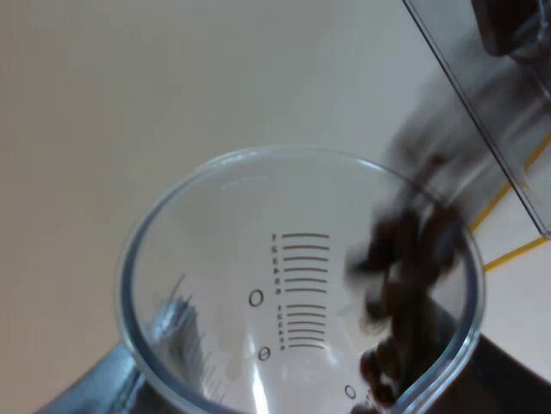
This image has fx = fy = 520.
Judging by eye, the point at x=491, y=378 is 3.1 inches from the camera.
The point at x=505, y=389 lies at roughly 3.0 inches from the camera.
Seen from the camera, the point at x=125, y=397 lies at a depth of 3.0 inches.
The straight-line distance between the point at x=498, y=355 and the point at x=491, y=378 is 0.3 inches.
Measured in 3D, the distance from the point at x=126, y=373 to the point at x=505, y=389 is 2.3 inches.
Taking depth into account, the point at x=125, y=397 and the point at x=126, y=359 are 0.5 inches apart.
The picture puts the point at x=498, y=355 at a depth of 3.4 inches.
